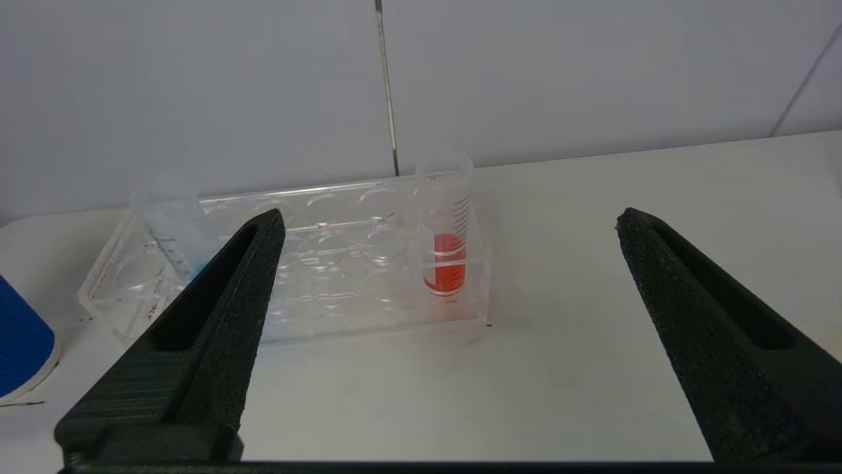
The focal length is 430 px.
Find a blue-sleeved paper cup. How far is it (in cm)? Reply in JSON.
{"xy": [27, 336], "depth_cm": 28.7}
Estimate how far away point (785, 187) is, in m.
0.40
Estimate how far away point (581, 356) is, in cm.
28.6
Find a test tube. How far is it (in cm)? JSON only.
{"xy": [448, 206], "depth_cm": 22.9}
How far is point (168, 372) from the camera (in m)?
0.07
